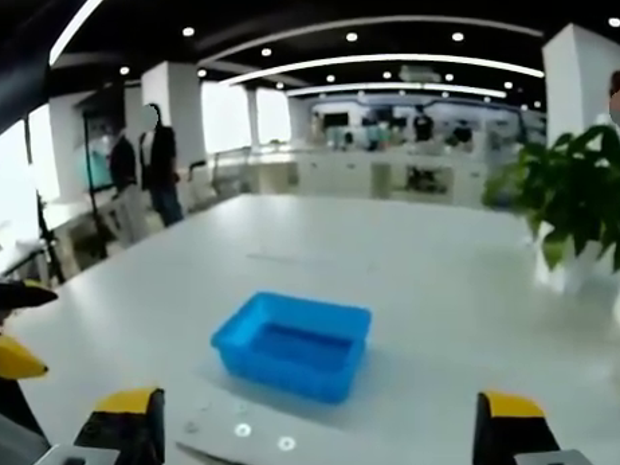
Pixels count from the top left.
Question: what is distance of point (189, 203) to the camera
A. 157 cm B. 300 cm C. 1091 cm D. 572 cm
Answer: B

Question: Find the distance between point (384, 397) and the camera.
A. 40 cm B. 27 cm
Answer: B

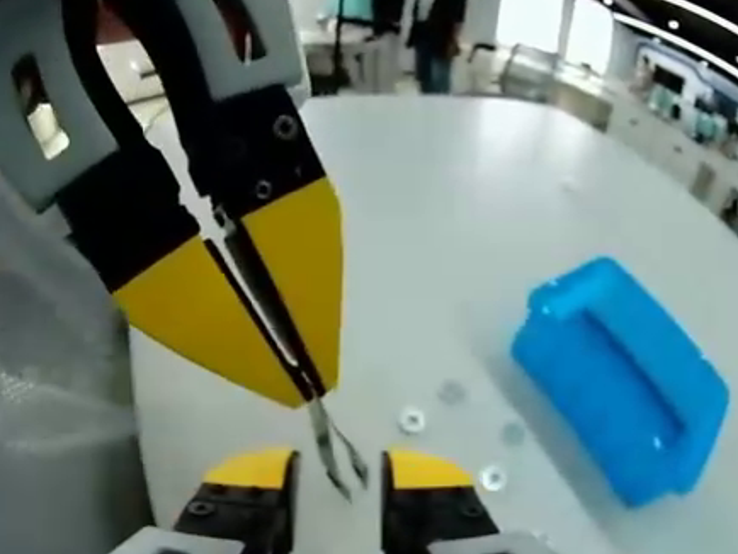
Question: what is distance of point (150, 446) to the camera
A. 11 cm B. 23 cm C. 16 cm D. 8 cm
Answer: C

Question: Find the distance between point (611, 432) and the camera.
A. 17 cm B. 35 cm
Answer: A

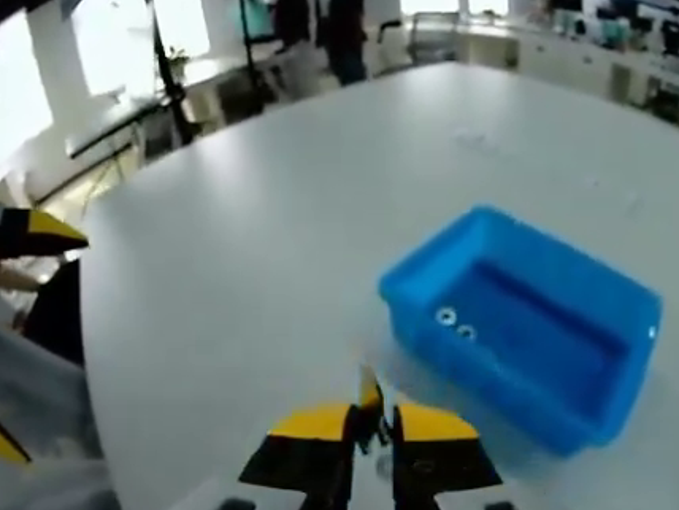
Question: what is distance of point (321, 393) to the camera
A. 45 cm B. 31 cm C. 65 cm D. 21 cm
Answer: D

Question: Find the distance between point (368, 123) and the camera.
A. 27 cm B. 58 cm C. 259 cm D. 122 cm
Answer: B

